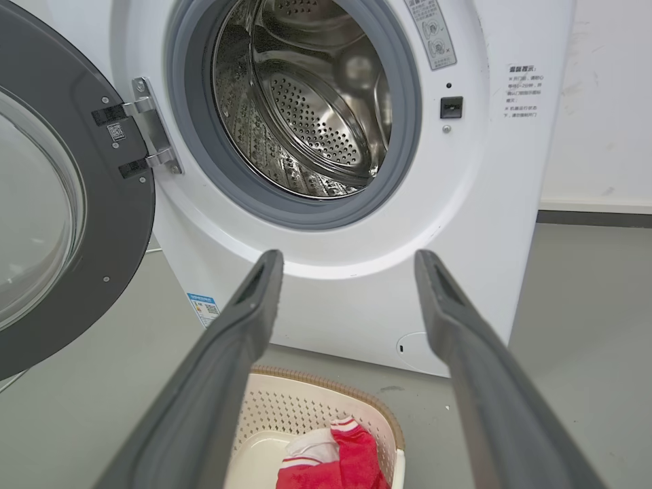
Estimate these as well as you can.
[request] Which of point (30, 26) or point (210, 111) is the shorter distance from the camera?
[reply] point (30, 26)
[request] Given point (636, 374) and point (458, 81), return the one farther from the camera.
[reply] point (636, 374)
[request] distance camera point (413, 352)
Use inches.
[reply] 22.4
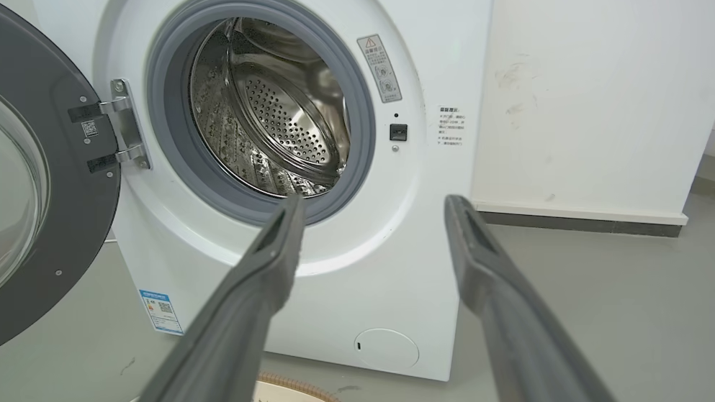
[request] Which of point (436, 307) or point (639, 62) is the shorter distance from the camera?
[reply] point (436, 307)
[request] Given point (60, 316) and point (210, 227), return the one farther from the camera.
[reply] point (60, 316)
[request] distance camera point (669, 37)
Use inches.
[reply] 30.6
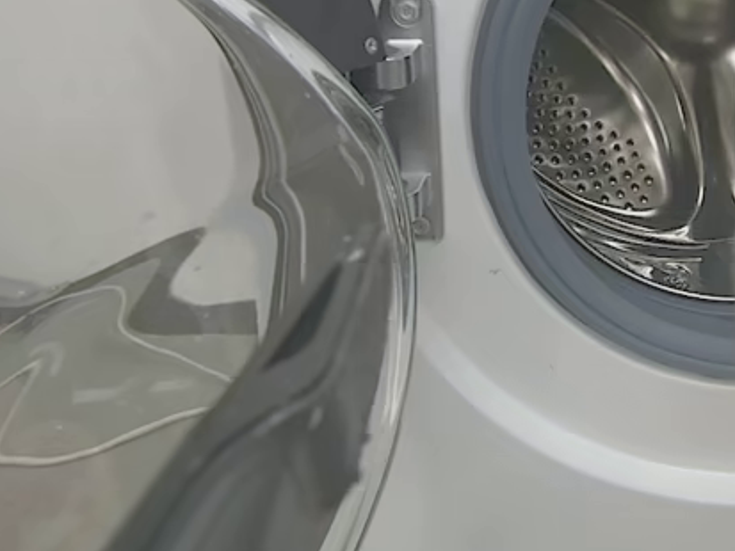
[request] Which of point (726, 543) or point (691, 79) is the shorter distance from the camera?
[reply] point (726, 543)
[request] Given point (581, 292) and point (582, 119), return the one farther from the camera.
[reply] point (582, 119)
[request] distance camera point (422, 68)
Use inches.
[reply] 18.4
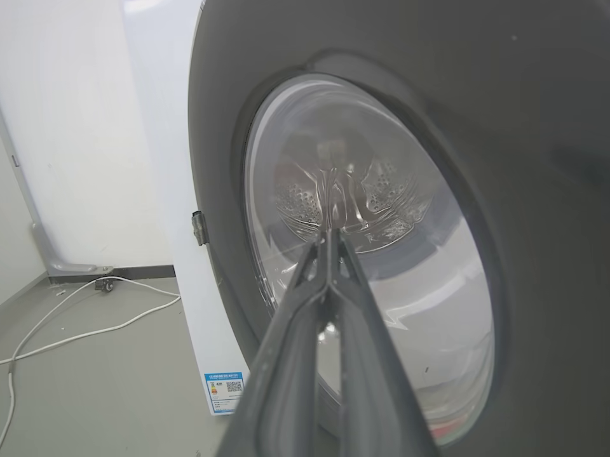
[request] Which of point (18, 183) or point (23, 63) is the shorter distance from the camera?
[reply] point (23, 63)
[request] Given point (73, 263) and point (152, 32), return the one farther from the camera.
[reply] point (73, 263)
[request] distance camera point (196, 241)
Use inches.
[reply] 18.8
